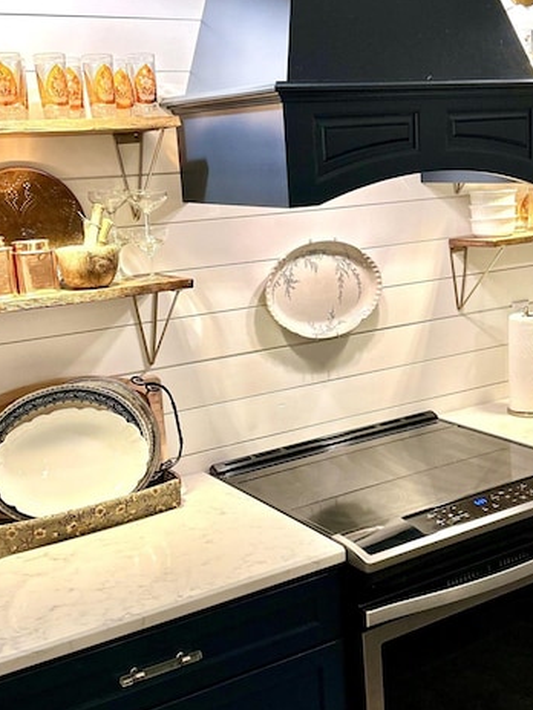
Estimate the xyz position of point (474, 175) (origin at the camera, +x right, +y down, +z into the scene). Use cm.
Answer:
(53, -46, 254)

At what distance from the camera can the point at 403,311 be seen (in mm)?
2774

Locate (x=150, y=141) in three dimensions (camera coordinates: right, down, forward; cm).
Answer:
(-27, -49, 233)

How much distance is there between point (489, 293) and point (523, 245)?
19 centimetres

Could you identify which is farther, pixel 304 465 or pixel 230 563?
pixel 304 465

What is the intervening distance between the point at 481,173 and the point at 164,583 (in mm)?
1248

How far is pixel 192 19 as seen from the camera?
2.34 m

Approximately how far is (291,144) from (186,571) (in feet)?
2.85

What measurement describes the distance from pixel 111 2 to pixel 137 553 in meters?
1.20

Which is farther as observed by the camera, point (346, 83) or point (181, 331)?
point (181, 331)

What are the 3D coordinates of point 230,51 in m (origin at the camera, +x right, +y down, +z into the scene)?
(-0.08, -0.67, 2.23)

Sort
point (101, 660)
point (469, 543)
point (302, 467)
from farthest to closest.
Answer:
point (302, 467) → point (469, 543) → point (101, 660)

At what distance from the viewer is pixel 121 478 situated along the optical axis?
2.25 meters

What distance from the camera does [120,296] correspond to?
2.12 metres

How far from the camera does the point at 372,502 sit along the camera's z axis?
223 centimetres

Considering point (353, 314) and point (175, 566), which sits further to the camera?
point (353, 314)

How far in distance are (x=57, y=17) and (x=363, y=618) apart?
1426mm

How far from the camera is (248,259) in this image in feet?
8.21

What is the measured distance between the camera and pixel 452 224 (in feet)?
9.26

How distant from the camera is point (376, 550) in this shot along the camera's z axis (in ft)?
6.52

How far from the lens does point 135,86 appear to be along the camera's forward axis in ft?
7.13

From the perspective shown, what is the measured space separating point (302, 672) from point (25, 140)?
126cm

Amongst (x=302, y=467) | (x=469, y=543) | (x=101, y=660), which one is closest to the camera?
(x=101, y=660)
